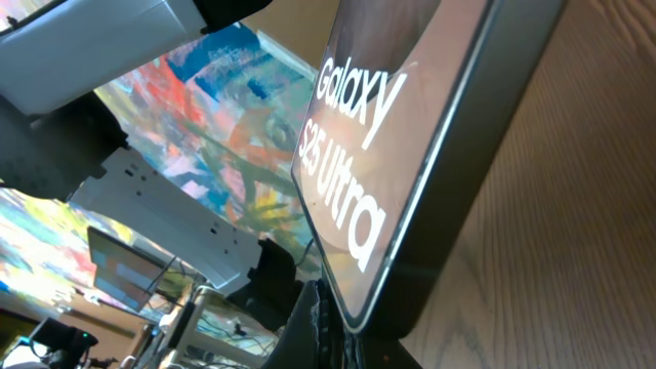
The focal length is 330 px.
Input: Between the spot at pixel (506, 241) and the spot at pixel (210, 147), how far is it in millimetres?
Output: 991 mm.
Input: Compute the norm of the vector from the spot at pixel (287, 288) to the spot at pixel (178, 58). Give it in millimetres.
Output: 763 mm.
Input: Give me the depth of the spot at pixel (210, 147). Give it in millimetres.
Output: 1113 mm.
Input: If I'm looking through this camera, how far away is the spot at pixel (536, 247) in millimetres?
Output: 283 mm.
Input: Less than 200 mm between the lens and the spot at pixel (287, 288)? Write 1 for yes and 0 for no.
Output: 0
